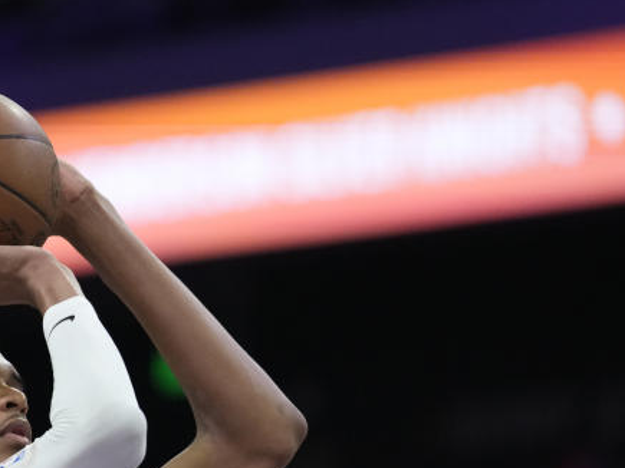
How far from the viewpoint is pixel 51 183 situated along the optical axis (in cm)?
549

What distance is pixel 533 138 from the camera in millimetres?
16466

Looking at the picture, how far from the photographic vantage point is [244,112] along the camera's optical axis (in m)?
17.8

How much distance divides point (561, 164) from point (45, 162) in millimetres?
10966

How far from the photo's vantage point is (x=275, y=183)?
17461 mm

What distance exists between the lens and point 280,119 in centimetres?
1764

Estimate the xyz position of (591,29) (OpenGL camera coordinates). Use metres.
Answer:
(1.30, 0.96, -16.51)

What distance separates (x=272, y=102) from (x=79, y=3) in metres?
6.37

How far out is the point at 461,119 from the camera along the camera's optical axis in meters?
16.8

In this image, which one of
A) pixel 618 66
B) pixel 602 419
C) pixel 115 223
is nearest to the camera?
pixel 115 223

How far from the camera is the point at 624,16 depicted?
16.4m

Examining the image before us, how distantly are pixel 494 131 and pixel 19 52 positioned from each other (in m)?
5.17

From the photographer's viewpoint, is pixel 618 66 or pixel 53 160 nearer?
pixel 53 160

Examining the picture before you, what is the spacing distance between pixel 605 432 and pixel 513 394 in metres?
0.88

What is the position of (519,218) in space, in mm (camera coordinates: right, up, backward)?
(969, 71, -16537)

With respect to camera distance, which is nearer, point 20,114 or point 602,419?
point 20,114

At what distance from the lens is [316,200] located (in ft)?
56.8

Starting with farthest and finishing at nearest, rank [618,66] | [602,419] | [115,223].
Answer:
[602,419]
[618,66]
[115,223]

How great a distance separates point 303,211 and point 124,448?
491 inches

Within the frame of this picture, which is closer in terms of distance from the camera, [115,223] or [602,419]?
[115,223]

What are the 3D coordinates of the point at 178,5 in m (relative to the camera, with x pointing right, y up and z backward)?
(-0.76, 1.31, -20.15)

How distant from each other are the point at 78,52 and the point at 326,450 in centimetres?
528

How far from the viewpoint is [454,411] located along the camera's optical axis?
2326 cm
